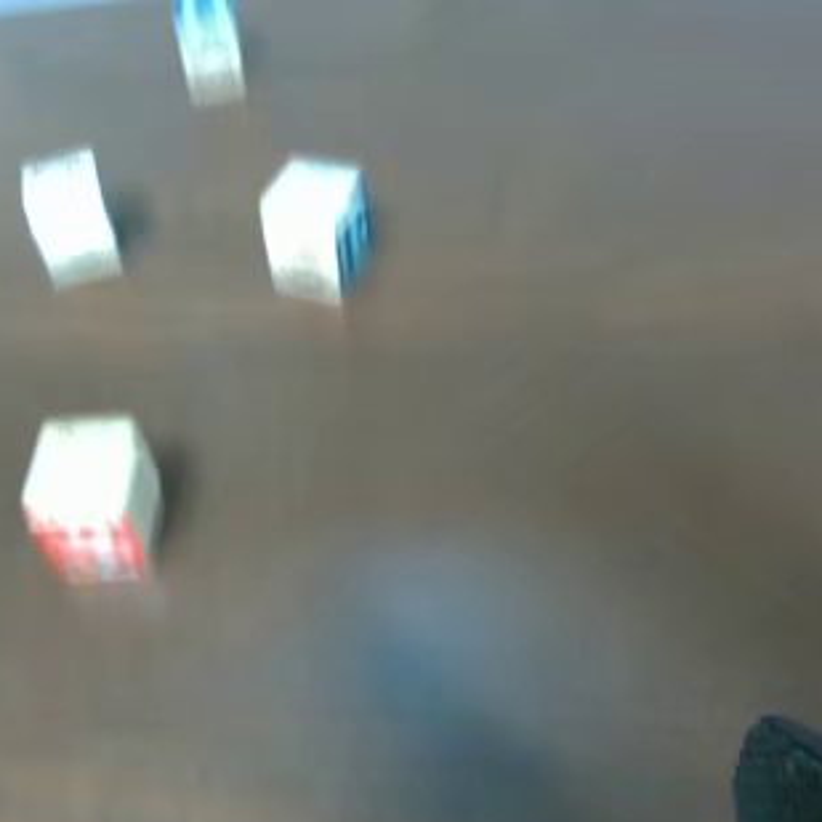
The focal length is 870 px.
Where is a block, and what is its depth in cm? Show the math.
Location: (91, 482)
Edge pixels: (86, 419), (96, 581)
Size in the image = sqrt((96 - 86)^2 + (581 - 419)^2) = 162 px
Physical size: about 4.9 cm
Depth = focal length * physical size / size in the image = 870 * 4.9 / 162 = 26.3 cm
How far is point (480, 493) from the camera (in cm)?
26.2
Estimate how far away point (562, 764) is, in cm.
20.8
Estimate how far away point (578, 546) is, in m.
0.245
